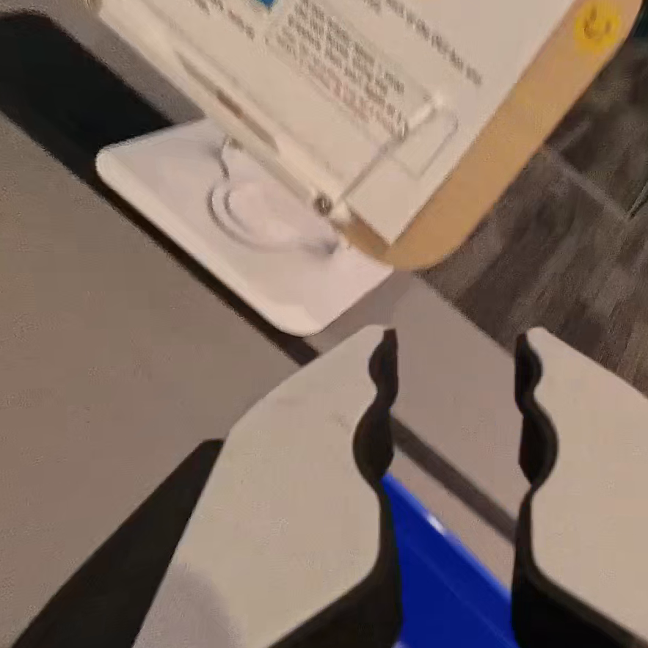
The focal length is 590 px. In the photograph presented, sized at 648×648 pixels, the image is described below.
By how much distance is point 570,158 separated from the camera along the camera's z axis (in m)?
2.70

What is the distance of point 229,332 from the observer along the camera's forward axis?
1.563ft

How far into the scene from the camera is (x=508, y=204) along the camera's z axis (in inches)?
86.81

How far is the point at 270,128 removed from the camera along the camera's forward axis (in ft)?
1.31

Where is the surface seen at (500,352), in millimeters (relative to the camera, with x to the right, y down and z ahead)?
(178, 27, 565)

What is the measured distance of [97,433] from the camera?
1.308 ft

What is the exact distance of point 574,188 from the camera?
2.52 meters

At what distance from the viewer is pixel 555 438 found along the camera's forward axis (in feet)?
0.29

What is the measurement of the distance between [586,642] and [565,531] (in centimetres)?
1.4

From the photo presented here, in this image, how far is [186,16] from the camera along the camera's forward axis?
16.15 inches

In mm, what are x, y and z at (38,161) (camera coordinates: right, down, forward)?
(-204, -120, 521)

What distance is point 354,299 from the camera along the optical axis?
1.767 feet

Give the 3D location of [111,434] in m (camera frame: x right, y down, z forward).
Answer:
(-0.123, 0.069, 0.400)
